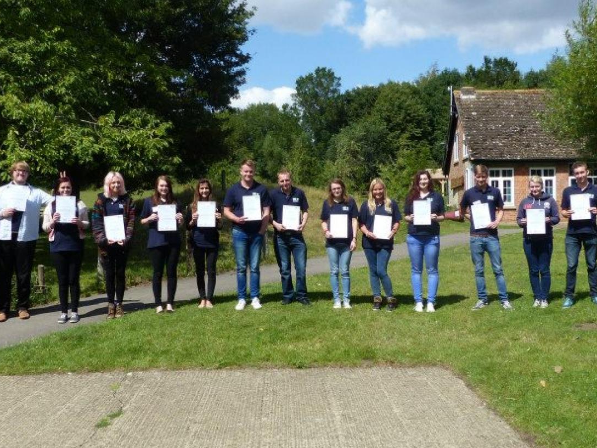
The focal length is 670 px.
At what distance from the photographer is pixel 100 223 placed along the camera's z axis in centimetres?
937

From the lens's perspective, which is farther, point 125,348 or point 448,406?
point 125,348

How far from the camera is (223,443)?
4.77 metres

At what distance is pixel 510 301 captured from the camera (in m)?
10.1

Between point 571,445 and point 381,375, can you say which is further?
point 381,375

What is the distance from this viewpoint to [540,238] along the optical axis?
949 cm

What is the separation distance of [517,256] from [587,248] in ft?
29.3

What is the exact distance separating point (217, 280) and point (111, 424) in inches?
347

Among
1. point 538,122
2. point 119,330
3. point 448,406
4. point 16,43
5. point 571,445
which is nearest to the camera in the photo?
point 571,445

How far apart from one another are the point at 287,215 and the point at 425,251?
202 cm

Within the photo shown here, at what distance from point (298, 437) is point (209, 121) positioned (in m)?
21.3

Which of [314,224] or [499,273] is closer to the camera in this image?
[499,273]

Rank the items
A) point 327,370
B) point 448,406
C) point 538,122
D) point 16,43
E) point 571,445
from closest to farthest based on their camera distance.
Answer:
point 571,445 → point 448,406 → point 327,370 → point 16,43 → point 538,122

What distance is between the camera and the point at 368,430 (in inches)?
197

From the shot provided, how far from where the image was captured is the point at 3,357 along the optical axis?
7.20m

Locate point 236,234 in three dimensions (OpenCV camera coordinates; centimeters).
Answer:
(-91, 16, 976)

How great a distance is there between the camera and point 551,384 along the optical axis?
5939 millimetres

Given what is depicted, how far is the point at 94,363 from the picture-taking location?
6958 mm

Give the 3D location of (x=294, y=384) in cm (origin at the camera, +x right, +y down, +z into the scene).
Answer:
(-4, 148, 624)

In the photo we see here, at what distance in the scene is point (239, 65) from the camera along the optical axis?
27090mm

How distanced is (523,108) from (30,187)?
111ft

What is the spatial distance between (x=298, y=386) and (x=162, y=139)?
1081 cm

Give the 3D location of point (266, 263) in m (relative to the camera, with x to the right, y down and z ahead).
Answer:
(-0.85, 1.03, 17.63)
